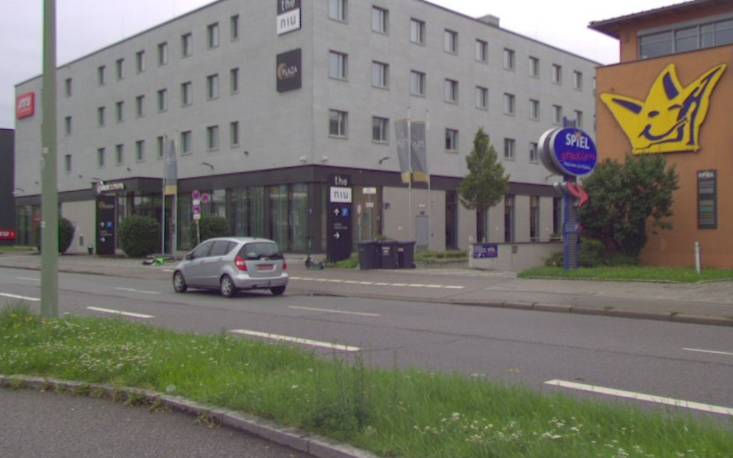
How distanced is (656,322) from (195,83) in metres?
38.5

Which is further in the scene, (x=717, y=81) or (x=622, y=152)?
(x=622, y=152)

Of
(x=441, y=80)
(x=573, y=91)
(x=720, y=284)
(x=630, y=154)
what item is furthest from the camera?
(x=573, y=91)

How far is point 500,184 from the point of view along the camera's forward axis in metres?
35.5

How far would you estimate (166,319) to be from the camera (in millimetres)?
13206

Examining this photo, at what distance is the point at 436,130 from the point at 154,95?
20.1 metres

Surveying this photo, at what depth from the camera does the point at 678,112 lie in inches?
1006

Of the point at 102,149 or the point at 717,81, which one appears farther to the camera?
the point at 102,149

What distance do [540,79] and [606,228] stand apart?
28522mm

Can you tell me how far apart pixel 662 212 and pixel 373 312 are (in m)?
14.6

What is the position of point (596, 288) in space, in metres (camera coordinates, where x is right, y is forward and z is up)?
(5.69, 17.09, -1.44)

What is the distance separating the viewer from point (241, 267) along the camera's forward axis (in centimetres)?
1822

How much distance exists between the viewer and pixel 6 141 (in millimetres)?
76470

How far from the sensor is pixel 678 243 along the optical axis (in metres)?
25.7

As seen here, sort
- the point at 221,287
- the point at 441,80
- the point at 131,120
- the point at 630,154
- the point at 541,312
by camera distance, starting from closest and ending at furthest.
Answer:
the point at 541,312 → the point at 221,287 → the point at 630,154 → the point at 441,80 → the point at 131,120

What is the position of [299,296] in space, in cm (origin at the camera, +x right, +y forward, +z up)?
(-179, 1913, -177)

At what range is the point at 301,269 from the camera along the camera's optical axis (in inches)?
732

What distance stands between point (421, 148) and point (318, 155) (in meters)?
6.23

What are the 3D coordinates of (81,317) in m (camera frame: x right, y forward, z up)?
(-3.56, 9.11, -1.09)

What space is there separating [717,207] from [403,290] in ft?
42.2

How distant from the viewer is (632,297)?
1542 cm

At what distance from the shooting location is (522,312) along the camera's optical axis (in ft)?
46.5
